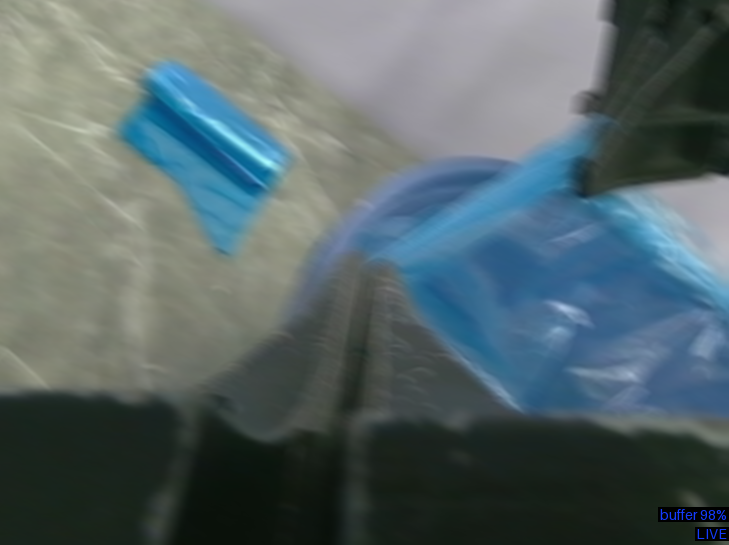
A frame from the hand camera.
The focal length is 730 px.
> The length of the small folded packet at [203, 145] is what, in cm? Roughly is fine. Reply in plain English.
About 12 cm.
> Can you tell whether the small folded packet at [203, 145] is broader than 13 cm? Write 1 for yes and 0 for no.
0
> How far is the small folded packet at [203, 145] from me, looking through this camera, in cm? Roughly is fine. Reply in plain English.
The small folded packet at [203, 145] sits about 55 cm away.
